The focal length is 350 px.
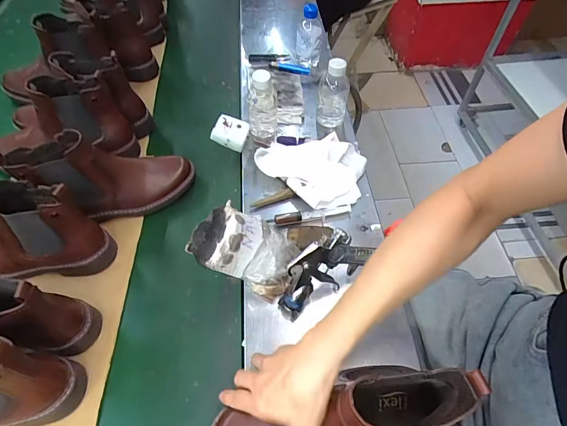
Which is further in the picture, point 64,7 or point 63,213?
point 64,7

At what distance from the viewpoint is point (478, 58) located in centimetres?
218.4

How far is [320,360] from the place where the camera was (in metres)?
0.319

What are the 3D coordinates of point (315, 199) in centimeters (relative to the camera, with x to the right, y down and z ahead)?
(5.5, -2.3, 57.9)

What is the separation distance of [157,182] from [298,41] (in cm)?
45.9

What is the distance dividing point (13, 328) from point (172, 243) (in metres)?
0.240

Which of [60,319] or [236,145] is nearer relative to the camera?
[60,319]

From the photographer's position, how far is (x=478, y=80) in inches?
64.84

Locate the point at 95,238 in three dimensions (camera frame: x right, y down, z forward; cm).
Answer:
(-29.0, 4.0, 53.9)

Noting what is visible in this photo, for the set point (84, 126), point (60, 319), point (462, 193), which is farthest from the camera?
point (84, 126)

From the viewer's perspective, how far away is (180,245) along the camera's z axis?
1.935 ft

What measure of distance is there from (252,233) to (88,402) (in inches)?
12.26

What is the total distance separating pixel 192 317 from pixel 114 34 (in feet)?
2.059

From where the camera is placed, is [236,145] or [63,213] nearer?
[63,213]

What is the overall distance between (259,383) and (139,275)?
293 mm

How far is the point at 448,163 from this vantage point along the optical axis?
1.771m

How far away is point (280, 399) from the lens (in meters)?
0.331

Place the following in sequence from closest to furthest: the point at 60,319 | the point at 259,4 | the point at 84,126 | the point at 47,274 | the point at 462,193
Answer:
the point at 462,193 → the point at 60,319 → the point at 47,274 → the point at 84,126 → the point at 259,4

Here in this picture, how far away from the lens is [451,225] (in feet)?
1.029

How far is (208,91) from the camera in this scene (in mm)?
823

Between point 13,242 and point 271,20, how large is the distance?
79.2cm

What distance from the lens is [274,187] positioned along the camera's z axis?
0.621 metres

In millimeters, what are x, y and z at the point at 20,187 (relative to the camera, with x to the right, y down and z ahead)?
(-371, -36, 492)
